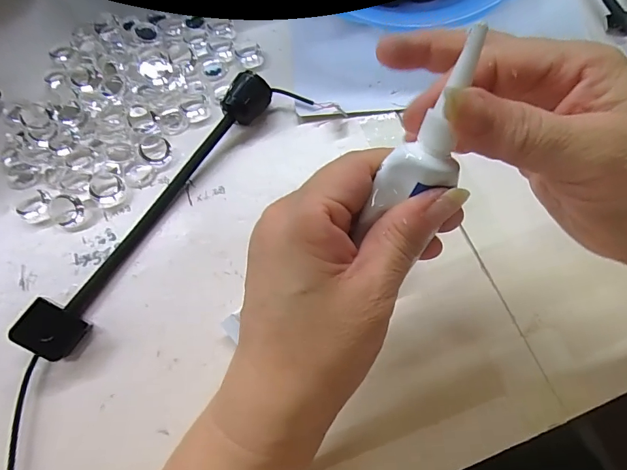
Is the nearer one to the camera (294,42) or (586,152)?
(586,152)

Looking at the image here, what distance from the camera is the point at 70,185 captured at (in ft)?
0.942

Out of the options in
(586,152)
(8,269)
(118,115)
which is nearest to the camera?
(586,152)

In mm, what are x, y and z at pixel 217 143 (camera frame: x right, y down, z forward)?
(-67, -65, 299)

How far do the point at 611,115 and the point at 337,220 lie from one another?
0.098m

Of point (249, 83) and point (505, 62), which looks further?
point (249, 83)

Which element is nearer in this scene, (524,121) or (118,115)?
(524,121)

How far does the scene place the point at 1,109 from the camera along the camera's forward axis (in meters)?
0.329

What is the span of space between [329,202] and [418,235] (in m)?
0.038

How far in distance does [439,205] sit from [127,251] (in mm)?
206

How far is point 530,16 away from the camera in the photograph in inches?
13.37

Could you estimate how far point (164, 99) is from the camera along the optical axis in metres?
0.315

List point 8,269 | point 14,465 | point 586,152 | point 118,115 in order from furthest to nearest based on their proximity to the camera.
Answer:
point 118,115 → point 8,269 → point 14,465 → point 586,152

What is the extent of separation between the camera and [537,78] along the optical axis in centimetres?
14.5

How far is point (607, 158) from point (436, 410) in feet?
0.521

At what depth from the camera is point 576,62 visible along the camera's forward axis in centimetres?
14.1

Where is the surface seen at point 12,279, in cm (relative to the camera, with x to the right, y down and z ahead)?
(-18.6, 2.8, 27.2)

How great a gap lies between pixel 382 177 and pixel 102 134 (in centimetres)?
23.5

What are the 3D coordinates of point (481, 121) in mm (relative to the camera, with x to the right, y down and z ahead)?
(57, -39, 137)

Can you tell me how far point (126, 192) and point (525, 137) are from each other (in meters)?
0.252

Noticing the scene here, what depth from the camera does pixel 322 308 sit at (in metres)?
0.137

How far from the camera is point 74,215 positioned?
0.927ft

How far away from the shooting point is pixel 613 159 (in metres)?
0.128
